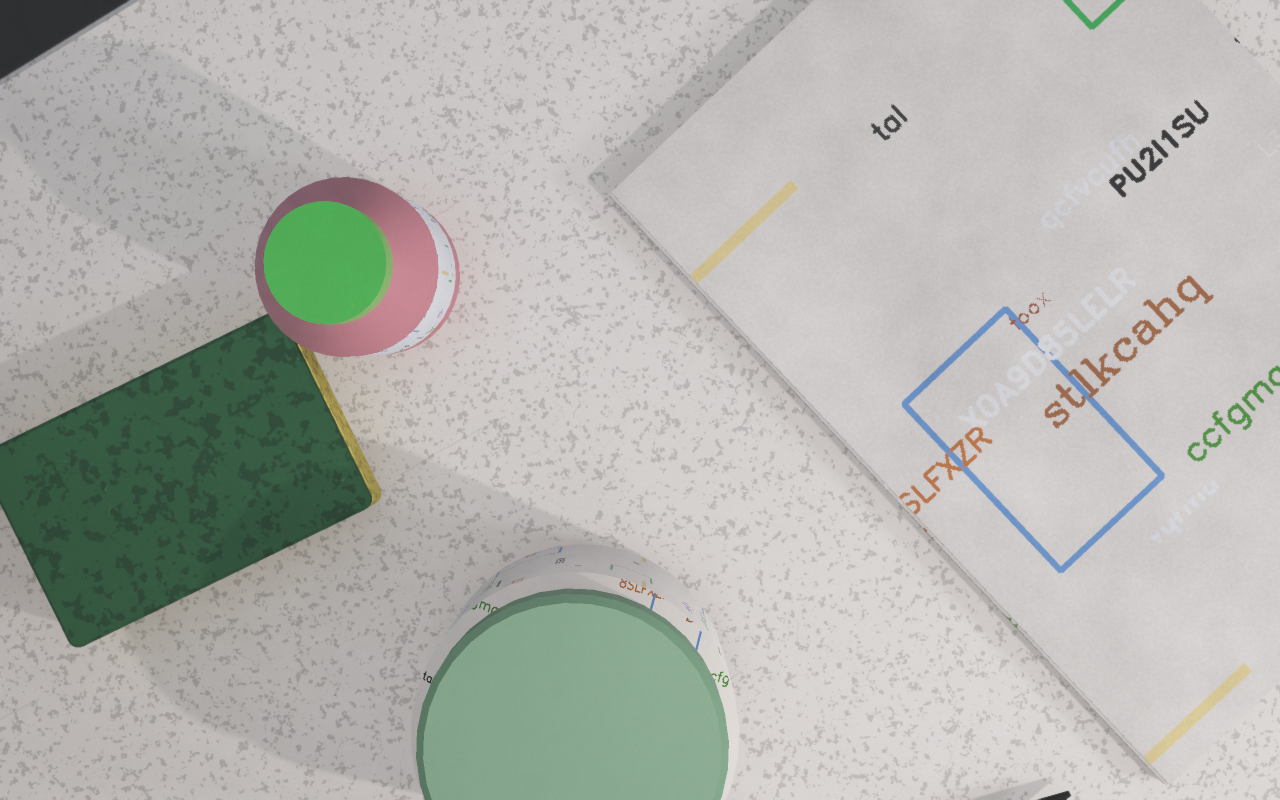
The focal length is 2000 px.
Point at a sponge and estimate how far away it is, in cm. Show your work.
Position in the image: (181, 479)
Edges: (25, 553), (337, 401)
Apparent size = sqrt((337 - 25)^2 + (553 - 401)^2) = 347 px
True size: about 9.8 cm
Depth = focal length * true size / apparent size = 2000 * 9.8 / 347 = 56.5 cm
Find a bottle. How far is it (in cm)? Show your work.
Position in the image: (355, 269)
Edges: (357, 178), (357, 356)
Apparent size = 356 - 178 = 178 px
True size: about 4.6 cm
Depth = focal length * true size / apparent size = 2000 * 4.6 / 178 = 51.7 cm
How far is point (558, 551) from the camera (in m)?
0.575
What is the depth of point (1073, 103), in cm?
58.2
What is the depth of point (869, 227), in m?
0.583
